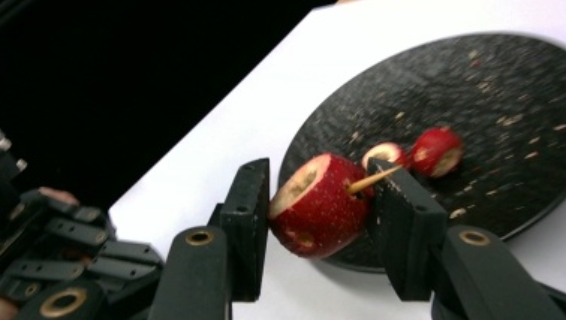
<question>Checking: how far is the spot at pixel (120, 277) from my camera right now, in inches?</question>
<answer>Estimated at 6.7 in.</answer>
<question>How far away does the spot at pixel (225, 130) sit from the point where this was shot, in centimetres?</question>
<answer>It's roughly 49.0 cm from the lens.</answer>
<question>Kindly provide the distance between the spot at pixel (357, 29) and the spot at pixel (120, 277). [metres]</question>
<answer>About 0.414 m.</answer>
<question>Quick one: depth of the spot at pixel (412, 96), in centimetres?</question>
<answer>That's 25.8 cm.</answer>
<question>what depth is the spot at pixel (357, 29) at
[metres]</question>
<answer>The camera is 0.449 m from the spot at pixel (357, 29).</answer>
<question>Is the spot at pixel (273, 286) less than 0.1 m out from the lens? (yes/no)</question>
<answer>No</answer>
